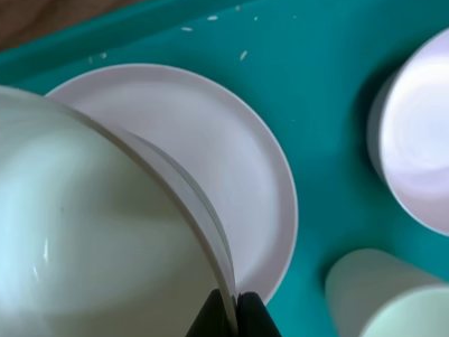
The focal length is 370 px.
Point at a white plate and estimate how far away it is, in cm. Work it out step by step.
Pixel: (244, 166)
Edge pixels: (115, 66), (293, 250)
Size in pixels = sqrt((293 - 115)^2 + (250 - 66)^2) = 256 px
Real size ≈ 15.3 cm
Depth = focal length * real size / size in pixels = 370 * 15.3 / 256 = 22.1 cm
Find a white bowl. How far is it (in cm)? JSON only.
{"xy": [33, 235], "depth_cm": 13.3}
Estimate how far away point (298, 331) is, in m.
0.266
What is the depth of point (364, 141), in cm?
24.1
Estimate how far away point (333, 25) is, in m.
0.226
